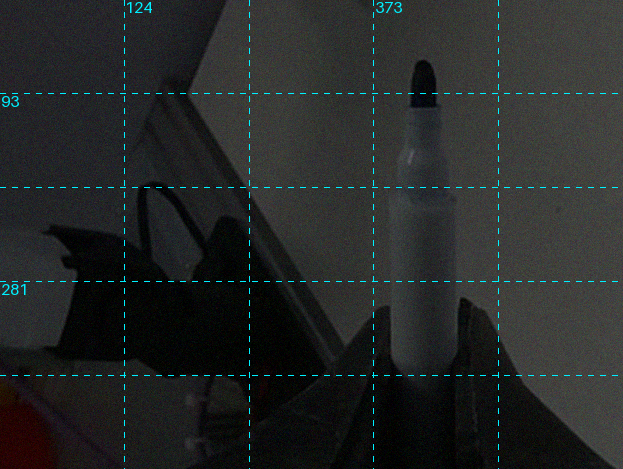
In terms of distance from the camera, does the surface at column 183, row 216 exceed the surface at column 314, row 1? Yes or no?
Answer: yes
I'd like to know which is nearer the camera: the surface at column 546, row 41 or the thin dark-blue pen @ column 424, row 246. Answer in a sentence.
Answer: The closer one is the thin dark-blue pen @ column 424, row 246.
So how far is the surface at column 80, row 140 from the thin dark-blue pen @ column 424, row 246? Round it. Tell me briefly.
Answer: Around 74 centimeters.
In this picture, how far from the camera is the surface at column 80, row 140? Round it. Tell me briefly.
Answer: Depth: 81 centimeters.
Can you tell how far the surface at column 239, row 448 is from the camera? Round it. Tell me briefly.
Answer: Around 9 centimeters.
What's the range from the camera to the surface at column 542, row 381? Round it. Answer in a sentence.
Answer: I'd estimate 41 centimeters.
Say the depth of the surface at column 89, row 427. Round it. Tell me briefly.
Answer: Approximately 86 centimeters.
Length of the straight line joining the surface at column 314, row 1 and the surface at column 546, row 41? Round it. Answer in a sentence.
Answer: It's about 24 centimeters.
